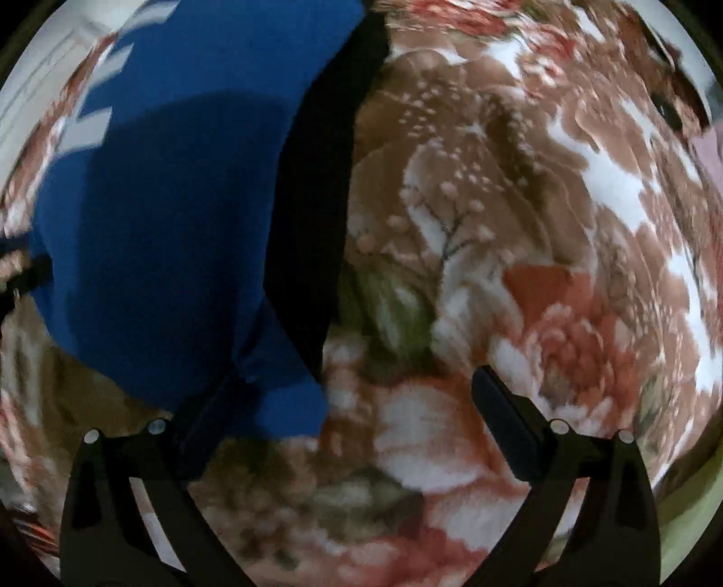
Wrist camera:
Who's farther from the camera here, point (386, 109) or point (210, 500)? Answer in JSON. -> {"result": "point (386, 109)"}
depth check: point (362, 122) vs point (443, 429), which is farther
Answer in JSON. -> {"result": "point (362, 122)"}
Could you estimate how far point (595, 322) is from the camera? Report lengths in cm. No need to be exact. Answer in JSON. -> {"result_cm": 12}
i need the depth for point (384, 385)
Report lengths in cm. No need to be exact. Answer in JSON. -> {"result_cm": 12}
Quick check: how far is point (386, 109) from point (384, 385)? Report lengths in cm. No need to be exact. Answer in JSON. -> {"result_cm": 17}
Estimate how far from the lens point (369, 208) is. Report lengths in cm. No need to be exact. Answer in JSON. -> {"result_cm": 14}
